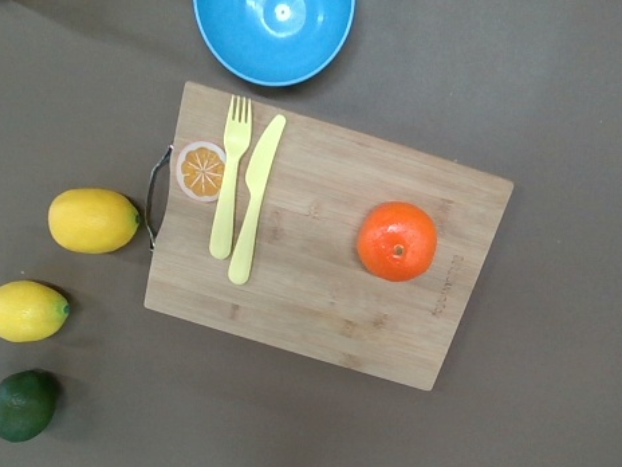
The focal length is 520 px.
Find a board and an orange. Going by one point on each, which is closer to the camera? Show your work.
Board: at (319, 310), depth ~ 55.3 cm
Orange: at (397, 239), depth ~ 46.4 cm
Compare the depths: 46.4 < 55.3
Closer: orange
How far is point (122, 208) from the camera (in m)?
0.50
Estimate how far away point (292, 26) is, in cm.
46.8
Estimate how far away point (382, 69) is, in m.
0.48
